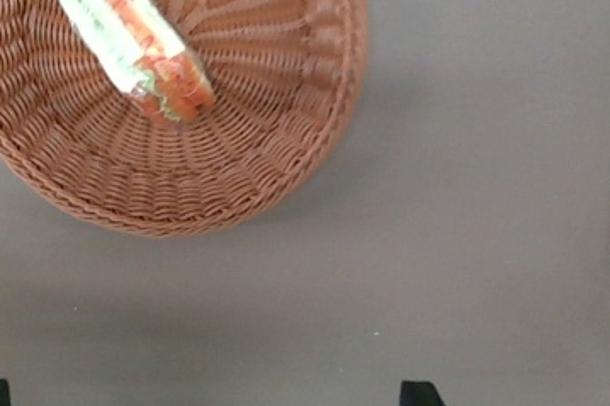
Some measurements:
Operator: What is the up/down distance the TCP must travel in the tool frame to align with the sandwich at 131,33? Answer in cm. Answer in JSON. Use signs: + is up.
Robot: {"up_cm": 10.1}
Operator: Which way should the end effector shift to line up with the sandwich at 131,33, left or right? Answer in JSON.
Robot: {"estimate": "left"}
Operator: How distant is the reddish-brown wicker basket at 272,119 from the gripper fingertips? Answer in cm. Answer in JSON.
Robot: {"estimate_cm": 37.5}
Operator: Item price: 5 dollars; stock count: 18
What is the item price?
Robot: 5 dollars
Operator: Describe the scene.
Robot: A round, reddish-brown wicker basket sits at the upper left on a plain grey surface, partly cut off by the photo's edge. Inside it is a sandwich-like item with a pale wrapper or label and orange and green filling. Dark tips, likely the gripper's fingers, show at the bottom edge.
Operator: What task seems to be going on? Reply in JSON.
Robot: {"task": "placing a sandwich in a basket or picking it up from it"}
